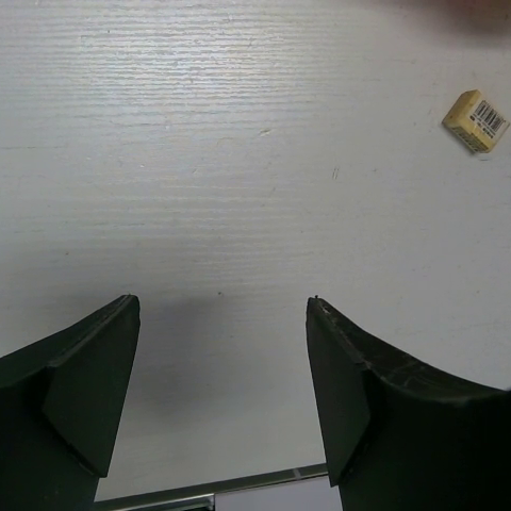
**Question:** Current distance from fingertips to the tan block at (478, 120)?
a. 43.3 centimetres b. 93.5 centimetres c. 201.6 centimetres d. 20.1 centimetres
**Answer:** d. 20.1 centimetres

